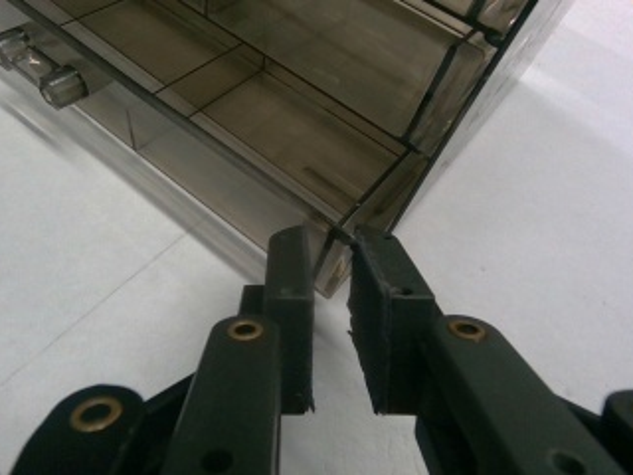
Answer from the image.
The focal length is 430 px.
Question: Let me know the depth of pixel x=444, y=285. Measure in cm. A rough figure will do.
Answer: 14 cm

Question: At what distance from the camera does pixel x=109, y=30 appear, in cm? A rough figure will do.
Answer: 17 cm

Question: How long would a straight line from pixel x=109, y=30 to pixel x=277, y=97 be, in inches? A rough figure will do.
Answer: 3 in

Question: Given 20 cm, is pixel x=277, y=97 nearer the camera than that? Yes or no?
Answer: yes

